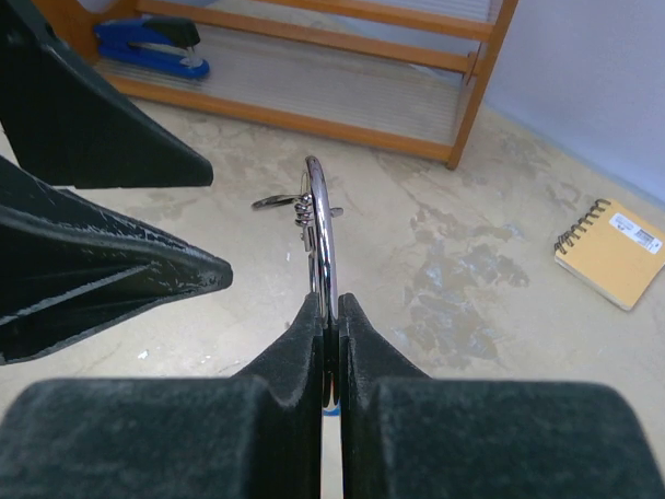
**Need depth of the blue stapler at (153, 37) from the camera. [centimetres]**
I'd say 52.3 centimetres.

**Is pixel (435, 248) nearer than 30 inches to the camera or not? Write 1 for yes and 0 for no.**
1

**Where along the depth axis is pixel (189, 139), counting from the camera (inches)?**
Maybe 19.5 inches.

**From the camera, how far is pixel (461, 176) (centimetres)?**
It's roughly 47.3 centimetres from the lens.

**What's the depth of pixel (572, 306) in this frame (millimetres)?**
The depth is 388 millimetres.

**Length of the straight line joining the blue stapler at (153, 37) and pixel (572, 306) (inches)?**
Estimated: 21.8 inches.

